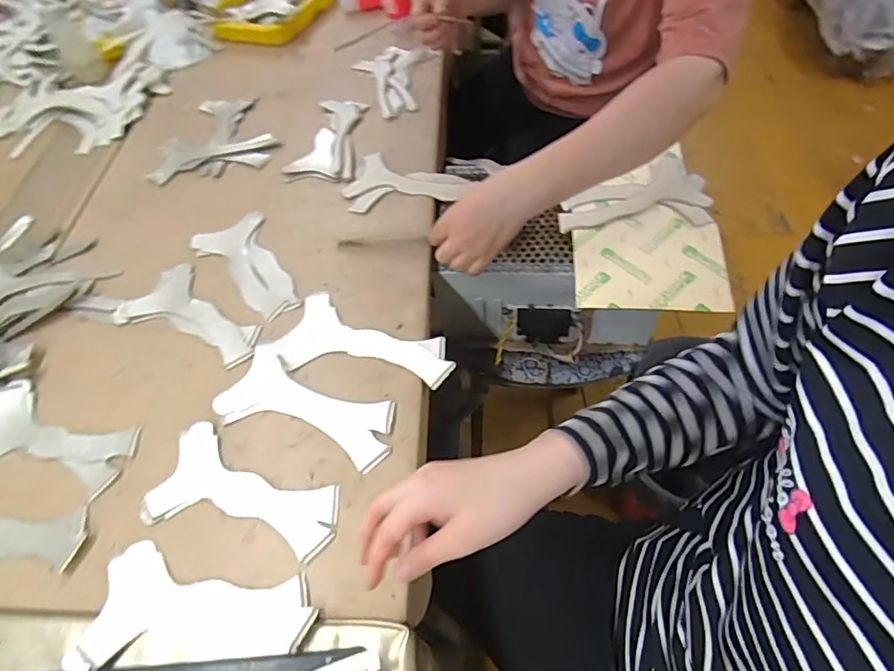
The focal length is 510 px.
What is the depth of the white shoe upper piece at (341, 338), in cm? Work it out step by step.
Endpoints: (272, 342), (455, 367)
True size: about 20.4 cm
Size in pixels = sqrt((455 - 272)^2 + (367 - 342)^2) = 185 px
Depth = focal length * true size / size in pixels = 510 * 20.4 / 185 = 56.2 cm
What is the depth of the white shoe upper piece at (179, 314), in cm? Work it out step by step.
Endpoints: (122, 302), (253, 353)
True size: about 17.0 cm
Size in pixels = sqrt((253 - 122)^2 + (353 - 302)^2) = 141 px
Depth = focal length * true size / size in pixels = 510 * 17.0 / 141 = 61.5 cm
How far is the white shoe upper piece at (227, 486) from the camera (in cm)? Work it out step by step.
Endpoints: (177, 456), (334, 536)
True size: about 16.8 cm
Size in pixels = sqrt((334 - 177)^2 + (536 - 456)^2) = 176 px
Depth = focal length * true size / size in pixels = 510 * 16.8 / 176 = 48.7 cm
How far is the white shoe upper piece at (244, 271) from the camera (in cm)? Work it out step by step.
Endpoints: (226, 229), (270, 321)
True size: about 13.1 cm
Size in pixels = sqrt((270 - 226)^2 + (321 - 229)^2) = 102 px
Depth = focal length * true size / size in pixels = 510 * 13.1 / 102 = 65.5 cm
